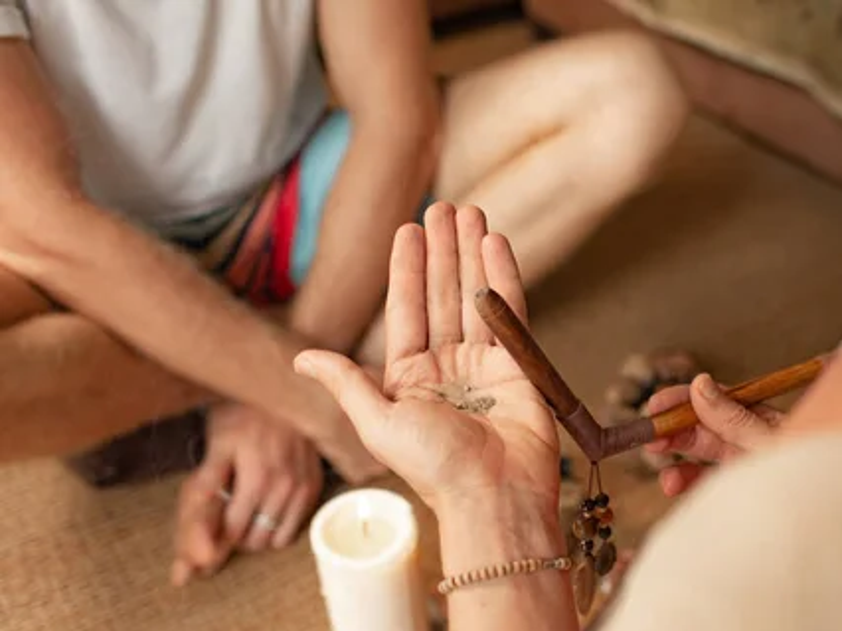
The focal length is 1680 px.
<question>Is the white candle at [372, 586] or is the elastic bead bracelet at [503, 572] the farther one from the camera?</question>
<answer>Probably the white candle.</answer>
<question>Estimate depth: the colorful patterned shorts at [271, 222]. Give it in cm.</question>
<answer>Around 121.2 cm.</answer>
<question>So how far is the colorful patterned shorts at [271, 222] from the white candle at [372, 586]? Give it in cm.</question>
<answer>About 27.4 cm, straight-line.</answer>
